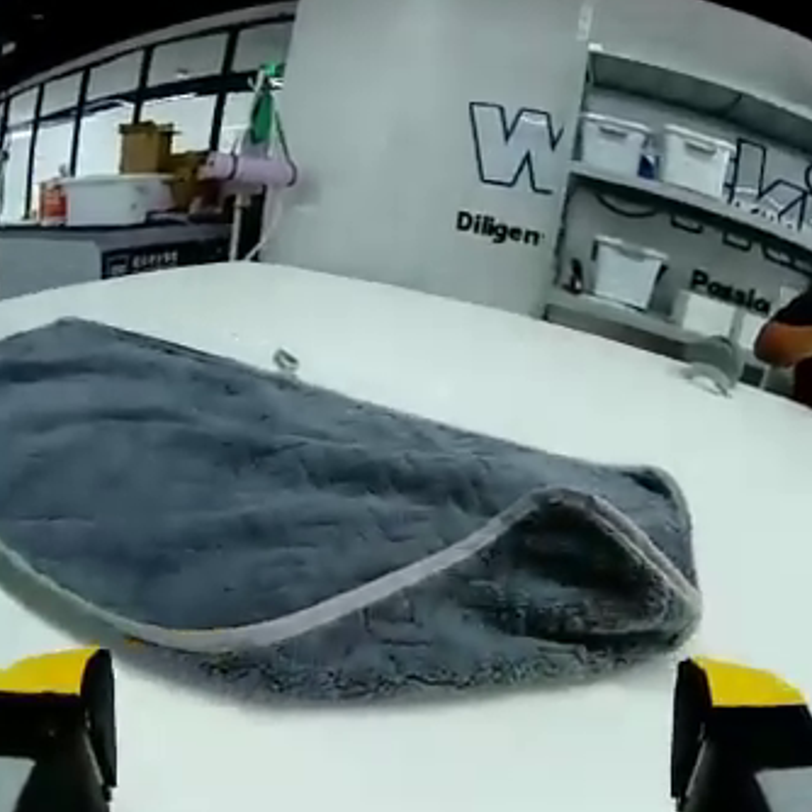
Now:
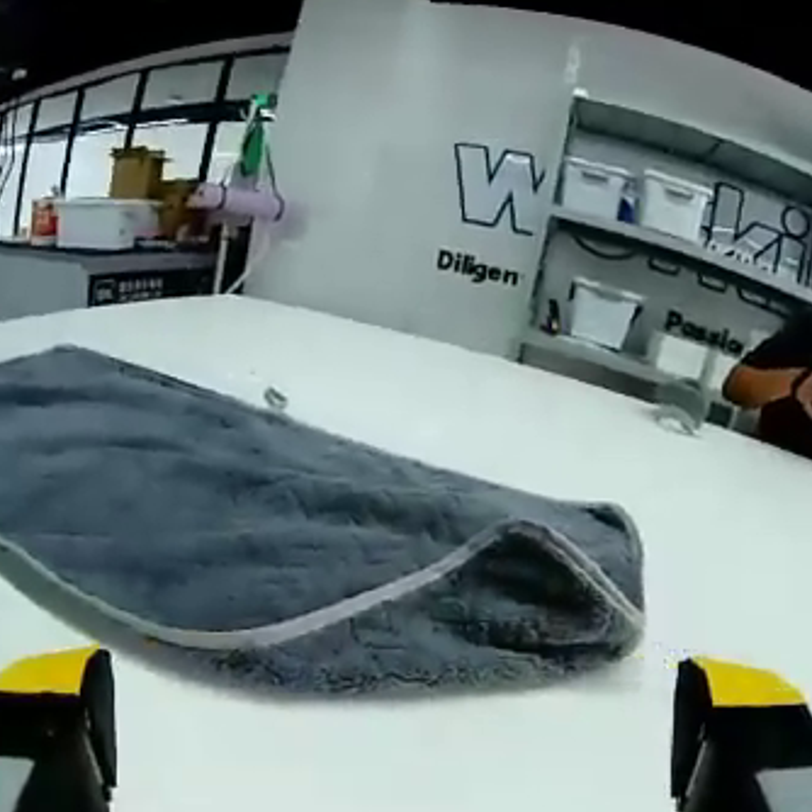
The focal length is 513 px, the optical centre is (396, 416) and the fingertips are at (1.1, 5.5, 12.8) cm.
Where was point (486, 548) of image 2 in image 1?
[521, 520]
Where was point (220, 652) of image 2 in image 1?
[210, 656]
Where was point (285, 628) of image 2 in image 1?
[289, 623]
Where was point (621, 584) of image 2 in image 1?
[675, 560]
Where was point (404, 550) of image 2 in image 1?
[428, 523]
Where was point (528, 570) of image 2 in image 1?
[571, 544]
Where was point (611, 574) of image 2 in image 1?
[664, 549]
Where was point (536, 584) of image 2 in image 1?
[580, 562]
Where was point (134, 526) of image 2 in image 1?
[122, 506]
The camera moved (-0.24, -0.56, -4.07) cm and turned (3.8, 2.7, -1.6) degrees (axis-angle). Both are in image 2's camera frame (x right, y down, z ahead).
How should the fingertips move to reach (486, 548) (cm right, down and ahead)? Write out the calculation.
In image 1: (521, 520)
Lens distortion: too large to triangulate
Depth by eye: about 27.6 cm
Right of the camera: about 5.0 cm
Down from the camera: about 7.4 cm
Offset = (right, down, depth) - fingertips = (5.0, 7.4, 27.6) - (1.1, 5.5, 12.8) = (3.9, 1.9, 14.8) cm
Would closing now pinch that exact spot? no
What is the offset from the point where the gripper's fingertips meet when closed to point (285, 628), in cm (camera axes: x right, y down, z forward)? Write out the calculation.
In image 1: (289, 623)
Lens distortion: too large to triangulate
Depth by eye: about 21.3 cm
Right of the camera: about -5.0 cm
Down from the camera: about 9.5 cm
Offset = (right, down, depth) - fingertips = (-5.0, 9.5, 21.3) - (1.1, 5.5, 12.8) = (-6.1, 4.0, 8.5) cm
Would closing now pinch that exact spot? no
